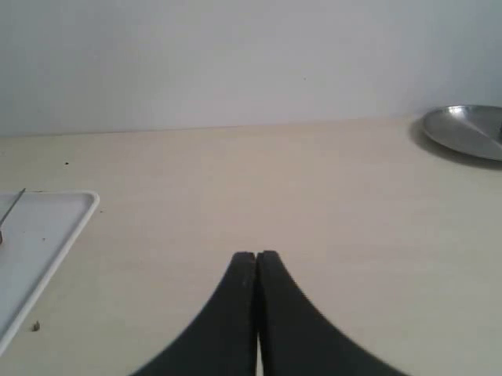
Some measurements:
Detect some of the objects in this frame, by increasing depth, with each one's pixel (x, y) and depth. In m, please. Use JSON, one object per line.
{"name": "white tray", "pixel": [41, 229], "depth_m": 0.437}
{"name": "round metal pan", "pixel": [474, 130], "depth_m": 0.618}

